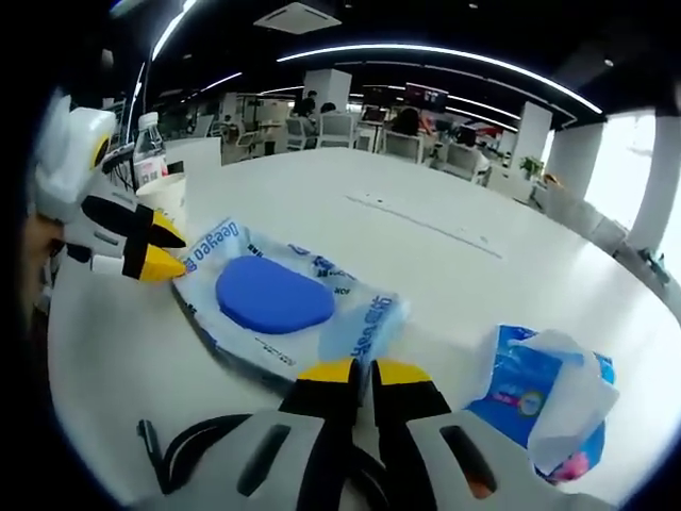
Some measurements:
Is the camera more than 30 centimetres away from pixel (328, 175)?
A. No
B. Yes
B
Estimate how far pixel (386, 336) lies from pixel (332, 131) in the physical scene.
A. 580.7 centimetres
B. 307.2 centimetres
B
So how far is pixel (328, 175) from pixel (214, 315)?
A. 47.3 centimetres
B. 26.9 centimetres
A
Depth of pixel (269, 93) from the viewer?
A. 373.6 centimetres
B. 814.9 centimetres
A
